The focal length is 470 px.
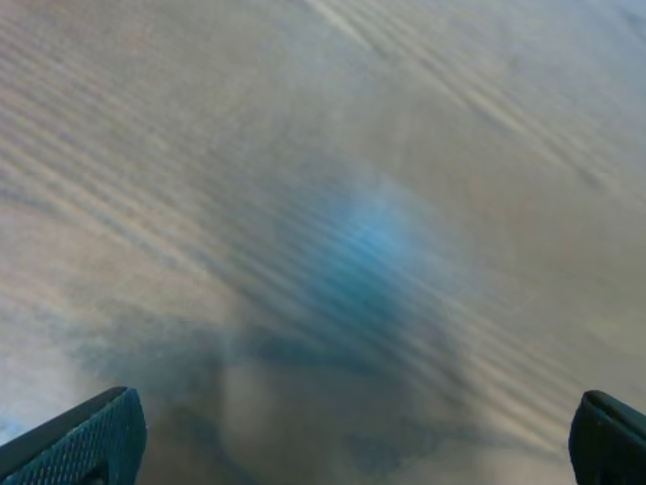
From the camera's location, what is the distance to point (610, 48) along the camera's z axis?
396mm

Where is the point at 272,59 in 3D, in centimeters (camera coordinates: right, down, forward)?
(-2.6, -9.7, 25.2)

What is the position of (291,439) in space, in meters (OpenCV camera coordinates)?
(-0.012, 0.075, 0.176)

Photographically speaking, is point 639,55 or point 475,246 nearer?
point 475,246

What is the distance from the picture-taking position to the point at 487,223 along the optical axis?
25.5 centimetres

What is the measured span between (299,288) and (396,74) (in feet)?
0.507

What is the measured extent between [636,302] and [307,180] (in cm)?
21.3

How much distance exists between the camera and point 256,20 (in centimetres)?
26.1

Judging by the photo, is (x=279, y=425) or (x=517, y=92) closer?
(x=279, y=425)

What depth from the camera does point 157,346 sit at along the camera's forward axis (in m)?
0.175

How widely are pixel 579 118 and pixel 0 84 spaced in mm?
347

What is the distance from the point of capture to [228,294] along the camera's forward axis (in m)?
0.192

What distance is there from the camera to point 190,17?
9.67 inches

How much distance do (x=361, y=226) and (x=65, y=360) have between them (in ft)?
0.436

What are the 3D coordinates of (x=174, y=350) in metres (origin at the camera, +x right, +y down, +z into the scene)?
(-0.055, 0.040, 0.176)

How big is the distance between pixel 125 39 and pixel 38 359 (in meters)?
0.150

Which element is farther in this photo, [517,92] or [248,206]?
[517,92]

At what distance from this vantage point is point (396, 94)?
0.274 meters

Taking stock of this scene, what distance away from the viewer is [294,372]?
187 millimetres

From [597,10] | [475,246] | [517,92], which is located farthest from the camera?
[597,10]

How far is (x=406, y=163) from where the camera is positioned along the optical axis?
254 millimetres

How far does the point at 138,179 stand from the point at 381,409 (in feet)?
0.458

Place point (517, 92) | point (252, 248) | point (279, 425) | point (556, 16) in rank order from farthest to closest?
point (556, 16)
point (517, 92)
point (252, 248)
point (279, 425)
